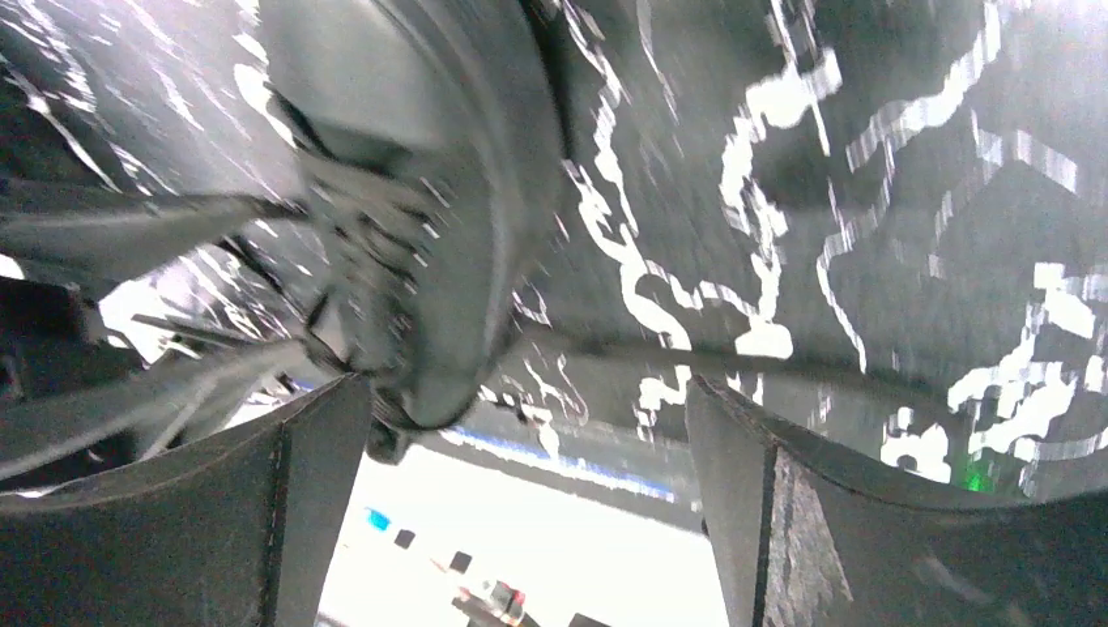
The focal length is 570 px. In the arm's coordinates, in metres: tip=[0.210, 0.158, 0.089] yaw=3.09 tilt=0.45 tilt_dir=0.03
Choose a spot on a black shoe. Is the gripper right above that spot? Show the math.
Black shoe: pixel (413, 88)
Spot straight below the gripper: (627, 207)
Offset right in the image ≈ -0.044 m
Offset up in the image ≈ 0.057 m
Image right, in the arm's axes = (cos(yaw), sin(yaw)) = (cos(3.09), sin(3.09)) = (-0.999, 0.052)
Image up, in the arm's axes = (-sin(yaw), cos(yaw)) = (-0.052, -0.999)
Move = offset right × image right + offset up × image up = -0.044 × (-0.999, 0.052) + 0.057 × (-0.052, -0.999) = (0.041, -0.059) m
Goal = tip + move = (0.210, 0.158) + (0.041, -0.059) = (0.251, 0.099) m
Length of the move = √(0.041² + (-0.059)²) = 0.072 m
Lined up (within 0.02 m)? 0.072 ≥ 0.02, so no
